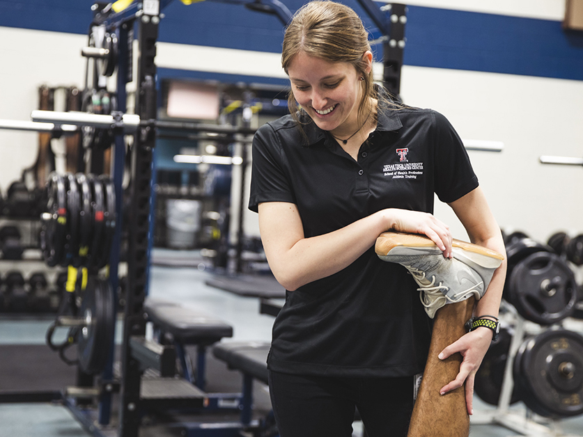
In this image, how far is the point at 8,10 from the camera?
765cm

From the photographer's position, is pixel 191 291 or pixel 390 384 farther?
pixel 191 291

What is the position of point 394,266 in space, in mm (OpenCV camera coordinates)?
(183, 86, 1328)

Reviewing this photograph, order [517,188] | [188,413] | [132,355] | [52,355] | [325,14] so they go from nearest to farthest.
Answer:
[325,14]
[132,355]
[188,413]
[52,355]
[517,188]

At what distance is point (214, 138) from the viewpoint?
3.92 metres

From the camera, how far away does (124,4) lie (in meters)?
4.16

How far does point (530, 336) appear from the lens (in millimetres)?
4496

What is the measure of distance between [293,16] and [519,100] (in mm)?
8209

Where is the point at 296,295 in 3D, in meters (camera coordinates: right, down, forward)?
(0.01, 0.14, 1.39)

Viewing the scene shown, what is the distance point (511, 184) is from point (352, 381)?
8.11 metres

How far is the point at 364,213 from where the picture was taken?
1324 millimetres

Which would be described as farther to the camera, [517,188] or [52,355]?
[517,188]

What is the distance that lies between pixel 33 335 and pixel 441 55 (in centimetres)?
547

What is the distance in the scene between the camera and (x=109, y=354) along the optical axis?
13.5 feet

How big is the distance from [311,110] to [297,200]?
16 cm

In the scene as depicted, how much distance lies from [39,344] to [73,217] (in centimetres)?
258

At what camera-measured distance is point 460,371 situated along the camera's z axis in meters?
1.33

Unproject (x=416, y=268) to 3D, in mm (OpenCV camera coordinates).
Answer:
(212, 84, 1264)

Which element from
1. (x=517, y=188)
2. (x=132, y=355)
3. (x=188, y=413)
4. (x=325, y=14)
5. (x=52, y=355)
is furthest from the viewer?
(x=517, y=188)

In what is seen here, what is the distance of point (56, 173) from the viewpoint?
438cm

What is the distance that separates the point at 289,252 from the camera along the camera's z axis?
1311mm

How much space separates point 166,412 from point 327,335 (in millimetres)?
3411
